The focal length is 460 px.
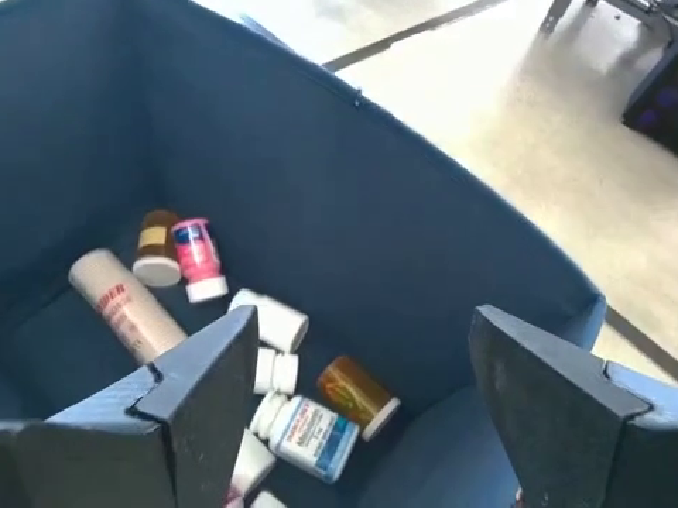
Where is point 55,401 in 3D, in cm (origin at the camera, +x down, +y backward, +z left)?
(12.5, -38.3, 24.0)

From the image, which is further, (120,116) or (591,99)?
(591,99)

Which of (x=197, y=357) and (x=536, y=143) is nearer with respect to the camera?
(x=197, y=357)

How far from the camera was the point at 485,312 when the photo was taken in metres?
0.10

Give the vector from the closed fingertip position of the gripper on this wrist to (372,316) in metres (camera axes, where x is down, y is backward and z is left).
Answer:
(0.033, -0.268, -0.018)

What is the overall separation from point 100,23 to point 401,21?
2.22 m

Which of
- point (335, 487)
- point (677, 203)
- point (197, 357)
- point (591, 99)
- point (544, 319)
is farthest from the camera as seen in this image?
point (591, 99)

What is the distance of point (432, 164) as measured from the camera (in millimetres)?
266

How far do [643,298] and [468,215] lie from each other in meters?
1.66

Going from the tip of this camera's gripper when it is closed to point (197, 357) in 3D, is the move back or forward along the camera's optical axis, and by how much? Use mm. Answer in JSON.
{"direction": "back", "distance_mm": 33}

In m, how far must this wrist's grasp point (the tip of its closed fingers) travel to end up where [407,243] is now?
0.20

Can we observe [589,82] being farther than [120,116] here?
Yes

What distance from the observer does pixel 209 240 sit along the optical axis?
448 millimetres

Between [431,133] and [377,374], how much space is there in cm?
162.6

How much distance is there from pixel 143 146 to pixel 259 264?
15.3cm

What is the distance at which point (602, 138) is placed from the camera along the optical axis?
2.03 m

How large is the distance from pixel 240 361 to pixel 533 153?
6.724ft

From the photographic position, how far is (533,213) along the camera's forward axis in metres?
1.73

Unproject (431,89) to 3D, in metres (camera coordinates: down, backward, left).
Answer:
(-0.730, -2.040, -0.409)

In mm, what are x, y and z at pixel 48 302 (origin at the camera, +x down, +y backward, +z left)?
(46, -426, 273)

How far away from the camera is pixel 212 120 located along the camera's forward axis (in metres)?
0.36

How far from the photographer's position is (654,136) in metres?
2.06

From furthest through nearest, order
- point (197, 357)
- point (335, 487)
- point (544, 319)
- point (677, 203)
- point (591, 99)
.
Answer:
point (591, 99) → point (677, 203) → point (335, 487) → point (544, 319) → point (197, 357)

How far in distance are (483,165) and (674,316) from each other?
84.3 centimetres

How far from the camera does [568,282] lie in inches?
9.23

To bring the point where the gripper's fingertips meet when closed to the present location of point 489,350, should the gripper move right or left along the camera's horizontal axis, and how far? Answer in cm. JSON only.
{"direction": "right", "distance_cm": 2.2}

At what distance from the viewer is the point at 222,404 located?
0.08 meters
